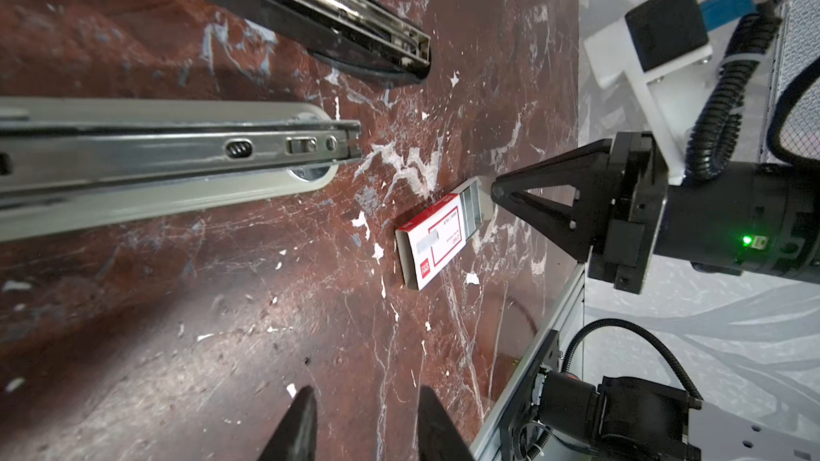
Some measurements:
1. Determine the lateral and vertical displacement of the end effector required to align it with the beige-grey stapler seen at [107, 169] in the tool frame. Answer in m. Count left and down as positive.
[0.064, -0.062]
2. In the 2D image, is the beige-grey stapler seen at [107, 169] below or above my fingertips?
above
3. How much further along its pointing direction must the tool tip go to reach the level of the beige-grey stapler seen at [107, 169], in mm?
17
